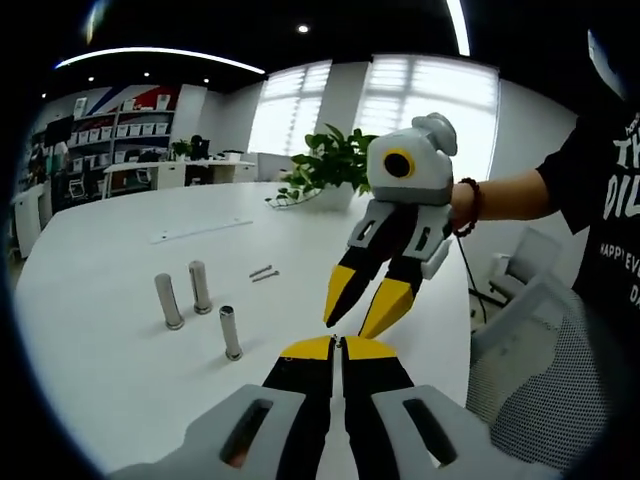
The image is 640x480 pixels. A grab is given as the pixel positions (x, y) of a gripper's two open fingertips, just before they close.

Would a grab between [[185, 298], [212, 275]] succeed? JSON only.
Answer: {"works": true}

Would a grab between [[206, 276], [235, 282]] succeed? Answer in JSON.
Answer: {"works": false, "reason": "slips"}

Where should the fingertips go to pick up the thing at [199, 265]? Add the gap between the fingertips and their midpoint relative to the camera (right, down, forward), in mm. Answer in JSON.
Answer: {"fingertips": [[183, 288], [215, 284]], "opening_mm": 42, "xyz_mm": [-160, 52, 215]}

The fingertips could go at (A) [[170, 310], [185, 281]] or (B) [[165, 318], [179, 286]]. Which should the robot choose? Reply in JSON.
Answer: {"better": "B", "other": "blocked"}

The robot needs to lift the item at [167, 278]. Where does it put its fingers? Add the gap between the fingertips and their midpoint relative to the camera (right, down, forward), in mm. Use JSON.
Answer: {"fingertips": [[151, 305], [184, 297]], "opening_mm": 43, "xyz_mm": [-181, 63, 174]}

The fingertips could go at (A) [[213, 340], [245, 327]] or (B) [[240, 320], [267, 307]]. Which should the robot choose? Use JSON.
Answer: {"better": "A", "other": "misses"}

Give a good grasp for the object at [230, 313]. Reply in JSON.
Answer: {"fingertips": [[211, 334], [247, 332]]}

